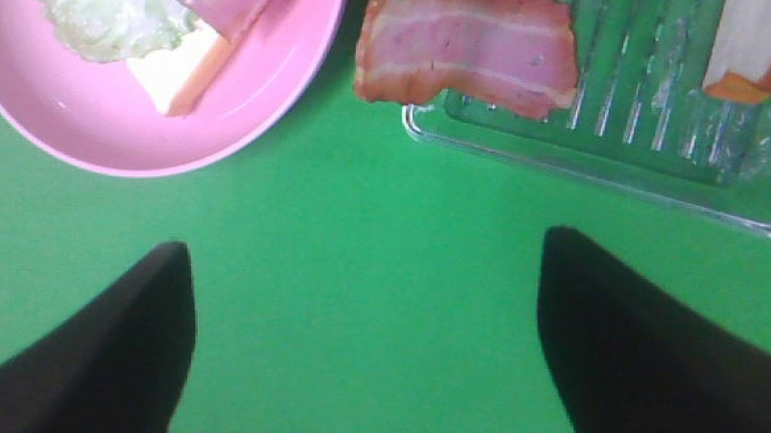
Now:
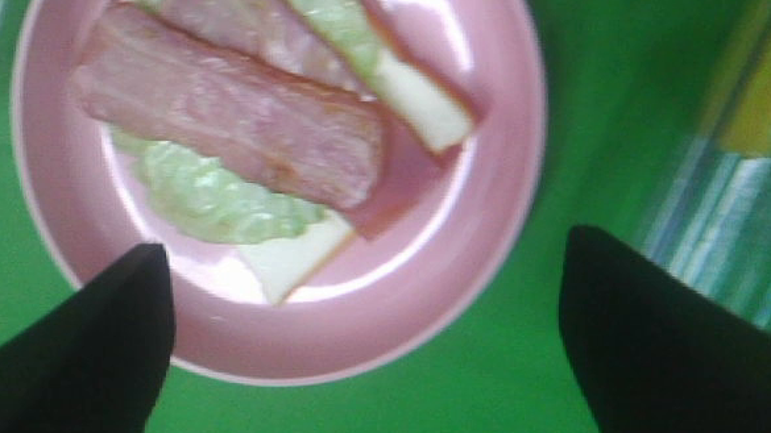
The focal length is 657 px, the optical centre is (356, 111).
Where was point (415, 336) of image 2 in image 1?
[270, 113]
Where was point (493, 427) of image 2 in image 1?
[361, 209]
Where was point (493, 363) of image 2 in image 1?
[355, 152]
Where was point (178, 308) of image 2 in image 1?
[89, 132]
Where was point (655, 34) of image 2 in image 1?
out of view
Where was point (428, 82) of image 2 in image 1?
out of view
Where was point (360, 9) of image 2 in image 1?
out of view
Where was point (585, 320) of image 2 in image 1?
on the gripper
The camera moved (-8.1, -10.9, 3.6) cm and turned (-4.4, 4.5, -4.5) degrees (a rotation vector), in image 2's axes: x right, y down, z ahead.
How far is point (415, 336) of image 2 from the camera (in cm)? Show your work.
In image 1: (270, 113)
Lens distortion: small
Corrected for the turn = (270, 113) rotated by (4.4, -4.5, 4.5) degrees = (219, 53)
Disparity in y = 53 - 336 = -283 px
Pixels from centre = 53 - 111 = -58 px
Depth = (focal length * move down - pixels from centre * move ahead) / disparity = (657 * (-10.9) - (-58) * 3.6) / (-283) = (-7161.3 - (-208.8)) / (-283) = -6952.5 / (-283) = 24.6 cm
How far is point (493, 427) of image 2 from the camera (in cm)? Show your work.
In image 1: (361, 209)
Lens distortion: small
Corrected for the turn = (361, 209) rotated by (4.4, -4.5, 4.5) degrees = (304, 156)
Disparity in y = 156 - 427 = -271 px
Pixels from centre = 156 - 111 = 45 px
Depth = (focal length * move down - pixels from centre * move ahead) / disparity = (657 * (-10.9) - 45 * 3.6) / (-271) = (-7161.3 - 162) / (-271) = -7323.3 / (-271) = 27.0 cm
